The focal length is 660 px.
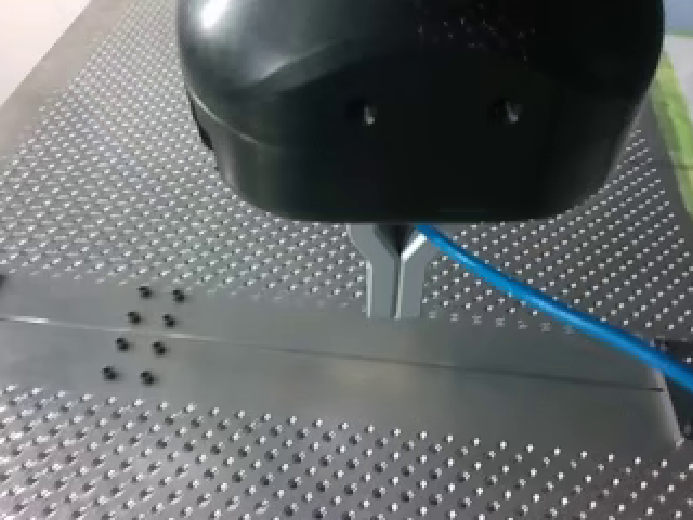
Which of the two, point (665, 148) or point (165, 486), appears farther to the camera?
point (665, 148)

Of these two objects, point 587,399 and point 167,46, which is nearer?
point 587,399

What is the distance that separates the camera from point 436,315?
58.4 cm

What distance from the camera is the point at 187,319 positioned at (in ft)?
1.85

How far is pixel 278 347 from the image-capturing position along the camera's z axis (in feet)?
1.80

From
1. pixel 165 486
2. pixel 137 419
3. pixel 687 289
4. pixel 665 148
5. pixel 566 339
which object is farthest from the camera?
pixel 665 148

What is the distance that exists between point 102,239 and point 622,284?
49.5 cm

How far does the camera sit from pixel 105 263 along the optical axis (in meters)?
0.61

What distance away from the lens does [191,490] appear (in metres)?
0.45

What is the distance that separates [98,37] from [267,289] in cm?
53.8

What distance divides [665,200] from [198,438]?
0.55 meters

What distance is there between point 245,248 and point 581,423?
0.34 m

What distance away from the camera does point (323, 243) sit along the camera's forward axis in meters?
0.64

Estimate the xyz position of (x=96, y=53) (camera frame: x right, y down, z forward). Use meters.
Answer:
(-0.334, -0.276, 0.890)

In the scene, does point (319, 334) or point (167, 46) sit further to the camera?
point (167, 46)

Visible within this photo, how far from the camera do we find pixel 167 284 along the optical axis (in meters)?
0.59

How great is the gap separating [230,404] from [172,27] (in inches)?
25.66

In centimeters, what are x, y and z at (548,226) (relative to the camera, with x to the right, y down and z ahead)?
(20.8, -3.4, 67.8)

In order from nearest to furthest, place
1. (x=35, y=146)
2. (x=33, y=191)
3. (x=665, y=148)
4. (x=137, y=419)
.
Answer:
1. (x=137, y=419)
2. (x=33, y=191)
3. (x=35, y=146)
4. (x=665, y=148)

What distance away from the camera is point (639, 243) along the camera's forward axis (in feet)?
2.19

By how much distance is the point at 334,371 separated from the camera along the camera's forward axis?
0.53m

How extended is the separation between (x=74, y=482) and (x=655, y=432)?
1.415 feet

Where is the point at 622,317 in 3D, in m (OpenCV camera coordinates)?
(0.248, 0.052, 0.592)
